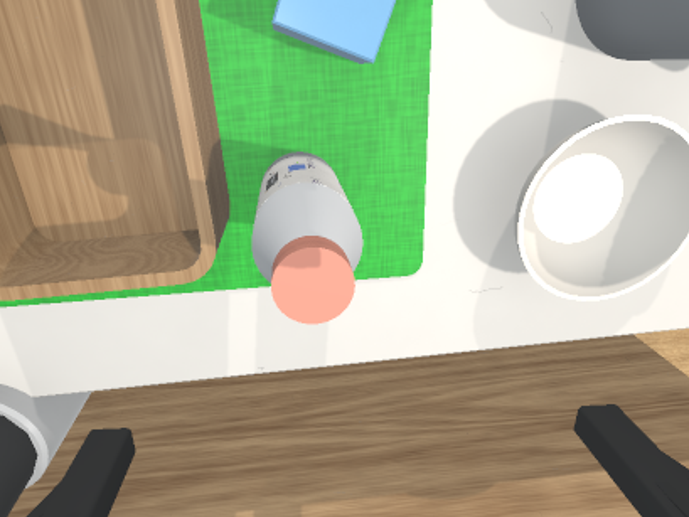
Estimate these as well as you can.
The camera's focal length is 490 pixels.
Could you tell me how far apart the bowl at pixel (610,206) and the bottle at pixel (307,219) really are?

9.4 inches

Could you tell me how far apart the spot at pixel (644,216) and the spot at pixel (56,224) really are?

14.7 inches

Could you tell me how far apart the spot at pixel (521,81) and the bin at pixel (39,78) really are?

10.8 inches

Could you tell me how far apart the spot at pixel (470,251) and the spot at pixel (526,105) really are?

3.8 inches

